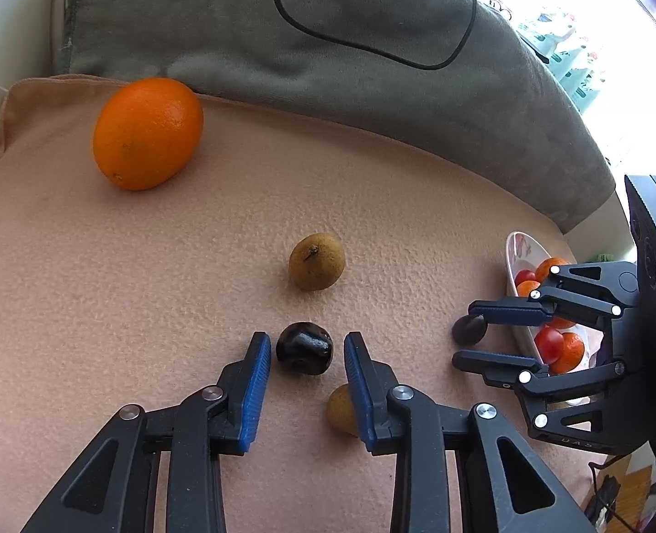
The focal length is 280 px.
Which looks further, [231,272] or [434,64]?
[434,64]

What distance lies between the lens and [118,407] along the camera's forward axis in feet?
0.253

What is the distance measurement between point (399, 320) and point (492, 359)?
62 millimetres

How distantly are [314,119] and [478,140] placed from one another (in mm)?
168

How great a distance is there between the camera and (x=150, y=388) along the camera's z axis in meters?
0.088

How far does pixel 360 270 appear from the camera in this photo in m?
0.164

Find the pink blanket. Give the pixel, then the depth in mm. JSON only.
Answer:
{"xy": [84, 307], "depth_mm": 89}

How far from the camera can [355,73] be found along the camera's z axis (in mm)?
182

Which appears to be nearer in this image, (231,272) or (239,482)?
(239,482)

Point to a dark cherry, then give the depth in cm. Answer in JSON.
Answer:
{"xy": [304, 348], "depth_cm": 11.1}

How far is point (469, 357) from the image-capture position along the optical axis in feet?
0.471

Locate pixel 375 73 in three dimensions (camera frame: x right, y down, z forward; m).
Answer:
(0.040, -0.152, 0.182)

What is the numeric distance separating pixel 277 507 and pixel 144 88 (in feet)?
0.685

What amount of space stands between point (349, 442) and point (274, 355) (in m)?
0.053

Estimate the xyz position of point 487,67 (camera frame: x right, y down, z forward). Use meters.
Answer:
(0.146, -0.176, 0.173)

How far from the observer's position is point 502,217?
0.958 ft

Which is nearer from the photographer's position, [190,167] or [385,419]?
[385,419]

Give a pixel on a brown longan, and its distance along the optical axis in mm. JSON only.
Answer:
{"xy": [317, 261], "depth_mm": 129}

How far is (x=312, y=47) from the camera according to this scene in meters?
0.166

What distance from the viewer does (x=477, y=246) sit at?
0.776 feet
